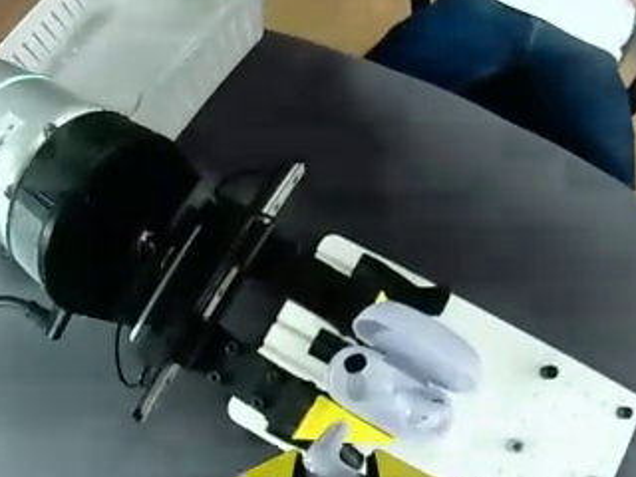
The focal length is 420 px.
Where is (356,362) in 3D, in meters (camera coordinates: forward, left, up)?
(0.147, -0.014, -0.045)

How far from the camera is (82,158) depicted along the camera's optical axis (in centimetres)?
11.3

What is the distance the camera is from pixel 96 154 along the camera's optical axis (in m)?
0.11

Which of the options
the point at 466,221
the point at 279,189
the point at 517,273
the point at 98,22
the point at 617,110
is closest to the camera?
the point at 279,189

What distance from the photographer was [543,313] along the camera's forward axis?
0.964ft

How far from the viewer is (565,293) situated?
29.7 centimetres

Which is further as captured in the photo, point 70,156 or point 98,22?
point 98,22

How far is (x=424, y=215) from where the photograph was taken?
334 millimetres

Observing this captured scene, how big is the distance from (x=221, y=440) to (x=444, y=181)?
27.5 cm

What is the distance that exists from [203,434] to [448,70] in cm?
71.0

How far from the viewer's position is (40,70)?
471 mm

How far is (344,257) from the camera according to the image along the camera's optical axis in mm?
319

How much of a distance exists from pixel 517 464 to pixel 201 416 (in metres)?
0.24

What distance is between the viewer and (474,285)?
0.31 m

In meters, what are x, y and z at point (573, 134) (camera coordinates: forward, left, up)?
(0.642, -0.448, 0.205)

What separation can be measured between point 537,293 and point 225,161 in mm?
289

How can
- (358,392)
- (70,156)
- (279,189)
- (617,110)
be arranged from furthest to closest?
(617,110)
(279,189)
(358,392)
(70,156)

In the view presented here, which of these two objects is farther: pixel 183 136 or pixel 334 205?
pixel 183 136

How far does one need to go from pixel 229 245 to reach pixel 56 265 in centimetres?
7.4

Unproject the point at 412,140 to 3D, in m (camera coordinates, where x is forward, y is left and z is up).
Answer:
(0.362, -0.082, 0.089)

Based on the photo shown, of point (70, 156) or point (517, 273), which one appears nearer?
point (70, 156)

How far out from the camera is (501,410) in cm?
26.5

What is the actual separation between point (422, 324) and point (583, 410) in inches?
8.90
